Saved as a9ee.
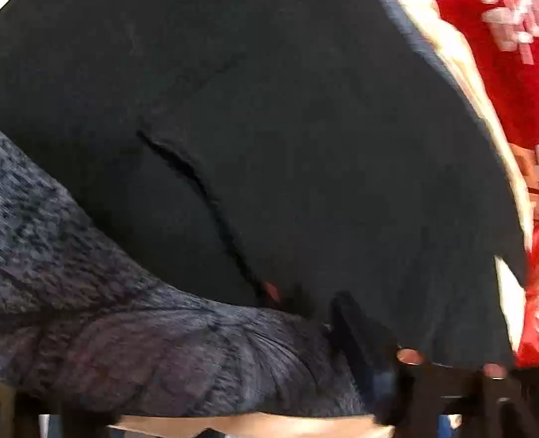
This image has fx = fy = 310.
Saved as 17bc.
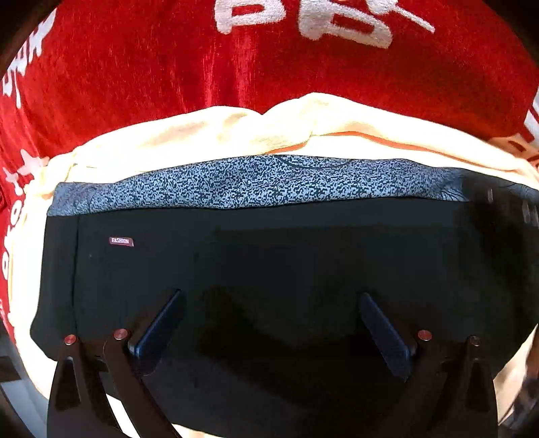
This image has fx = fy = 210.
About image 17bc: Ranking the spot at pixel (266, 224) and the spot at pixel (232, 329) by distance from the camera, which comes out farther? the spot at pixel (266, 224)
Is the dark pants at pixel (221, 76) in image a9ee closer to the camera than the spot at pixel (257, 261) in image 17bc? yes
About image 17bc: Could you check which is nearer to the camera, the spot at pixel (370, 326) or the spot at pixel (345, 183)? the spot at pixel (370, 326)
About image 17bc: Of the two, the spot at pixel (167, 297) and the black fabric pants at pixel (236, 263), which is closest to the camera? the spot at pixel (167, 297)
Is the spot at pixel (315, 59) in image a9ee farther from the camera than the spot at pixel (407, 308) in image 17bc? yes
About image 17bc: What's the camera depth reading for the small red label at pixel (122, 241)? approx. 151 mm
